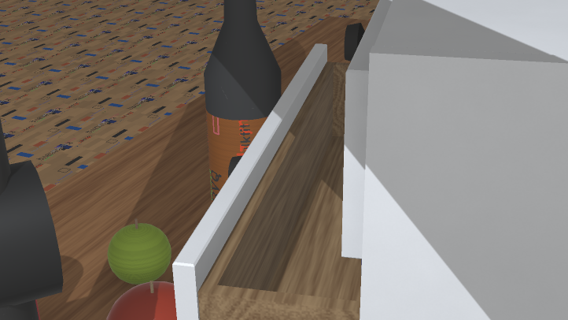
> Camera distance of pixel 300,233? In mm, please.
597 mm from the camera.
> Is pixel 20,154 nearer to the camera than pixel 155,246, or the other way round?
Looks like pixel 155,246.
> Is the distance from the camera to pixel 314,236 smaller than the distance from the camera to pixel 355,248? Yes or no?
no
